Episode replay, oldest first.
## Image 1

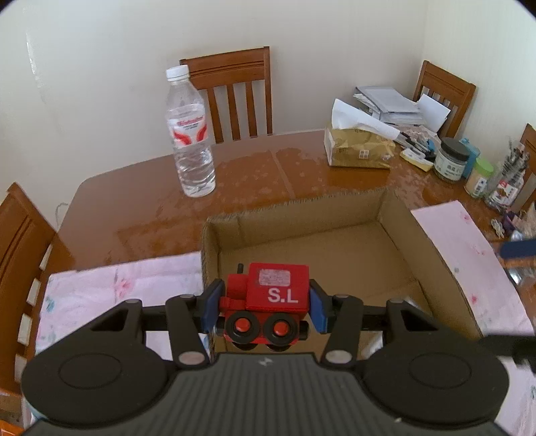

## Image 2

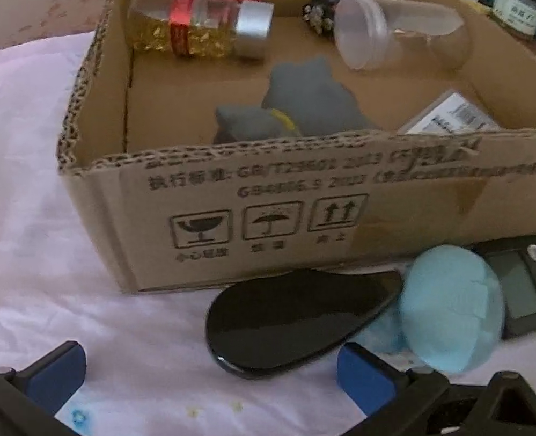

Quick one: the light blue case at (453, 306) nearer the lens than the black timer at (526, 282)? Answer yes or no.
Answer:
yes
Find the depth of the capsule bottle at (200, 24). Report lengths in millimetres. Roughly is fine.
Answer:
223
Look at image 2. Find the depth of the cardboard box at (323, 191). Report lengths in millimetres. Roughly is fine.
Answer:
128
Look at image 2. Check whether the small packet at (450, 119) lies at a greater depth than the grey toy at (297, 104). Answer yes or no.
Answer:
yes
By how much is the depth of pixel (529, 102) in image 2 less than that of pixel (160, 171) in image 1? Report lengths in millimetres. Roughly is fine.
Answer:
278
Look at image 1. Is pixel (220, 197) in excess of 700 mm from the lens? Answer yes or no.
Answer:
no
